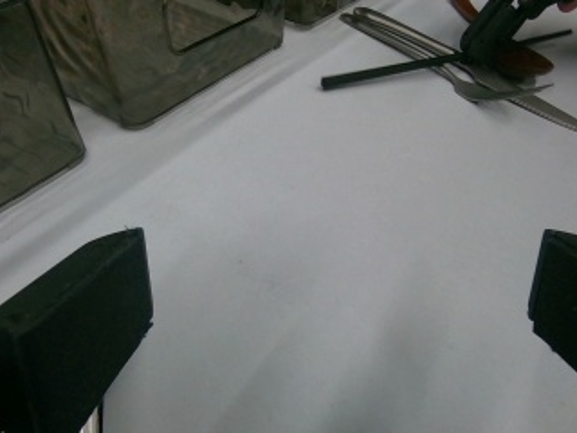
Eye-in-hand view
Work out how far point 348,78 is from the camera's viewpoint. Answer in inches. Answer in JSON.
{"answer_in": 10.2}

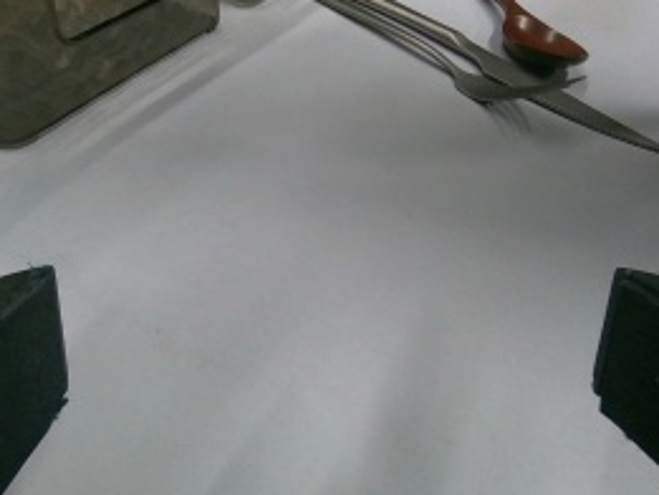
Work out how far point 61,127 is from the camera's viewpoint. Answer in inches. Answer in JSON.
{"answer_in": 8.6}

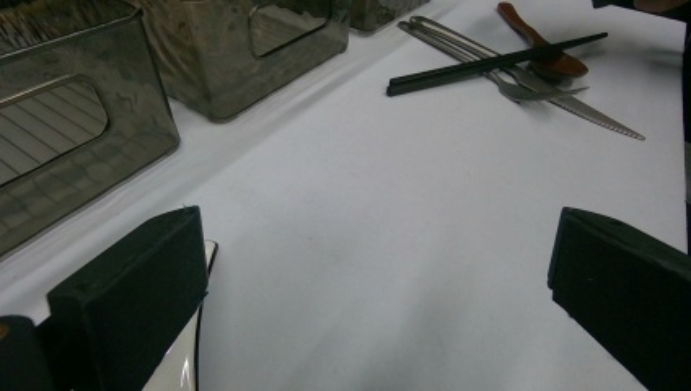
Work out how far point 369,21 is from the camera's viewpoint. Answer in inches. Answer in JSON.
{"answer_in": 12.7}

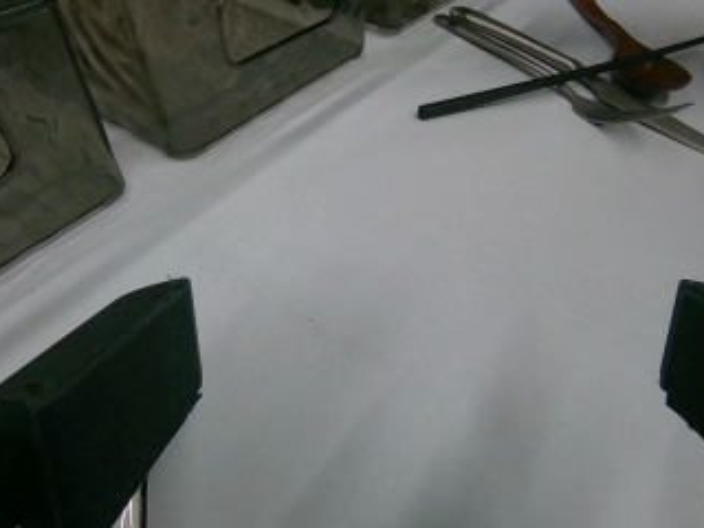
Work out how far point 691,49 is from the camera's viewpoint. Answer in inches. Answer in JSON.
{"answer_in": 13.0}

